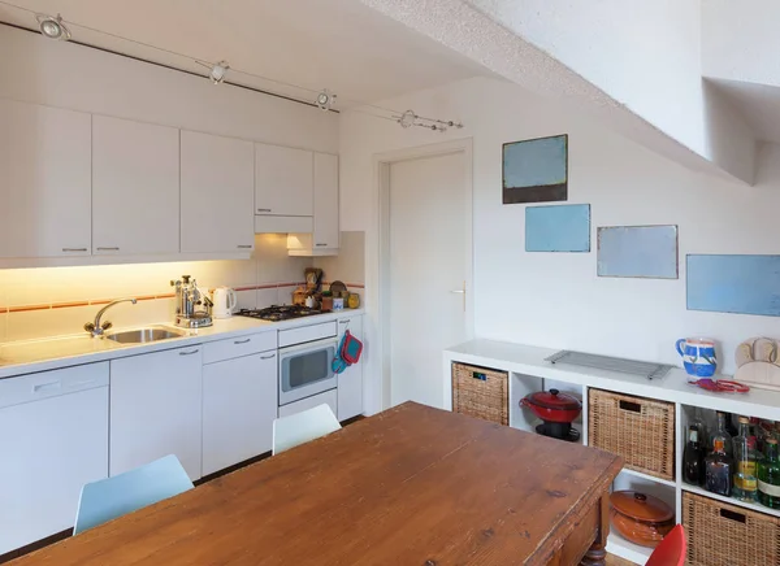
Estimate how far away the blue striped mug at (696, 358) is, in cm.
222.9
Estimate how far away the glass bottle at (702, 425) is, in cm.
219.3
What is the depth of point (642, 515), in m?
2.277
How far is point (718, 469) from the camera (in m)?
2.053
